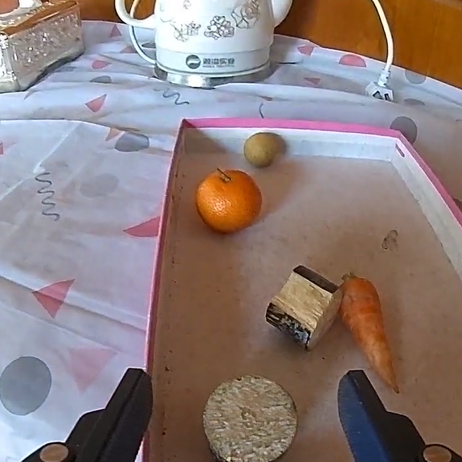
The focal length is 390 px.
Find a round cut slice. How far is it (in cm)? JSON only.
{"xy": [250, 423], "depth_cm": 13.7}
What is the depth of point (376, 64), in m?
0.468
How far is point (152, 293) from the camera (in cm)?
17.0
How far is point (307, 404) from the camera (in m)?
0.171
